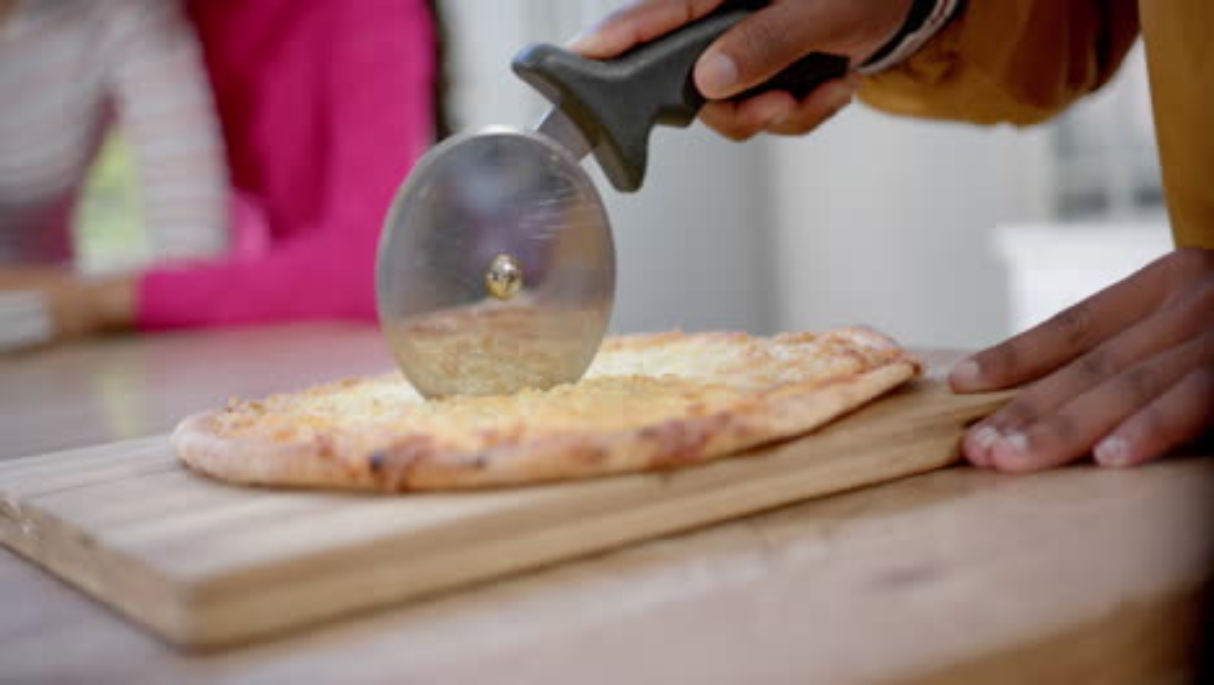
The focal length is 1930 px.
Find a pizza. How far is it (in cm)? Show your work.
Pixel: (556, 421)
Edges: (182, 457), (919, 369)
Apparent span = √((919 - 182)² + (457 - 369)²) = 742 px
Physical span ≈ 28.0 cm
Depth = focal length · physical span / apparent span = 1930 · 28.0 / 742 = 72.8 cm
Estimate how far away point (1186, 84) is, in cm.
84.9
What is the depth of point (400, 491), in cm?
67.4
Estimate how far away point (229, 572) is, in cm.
60.2
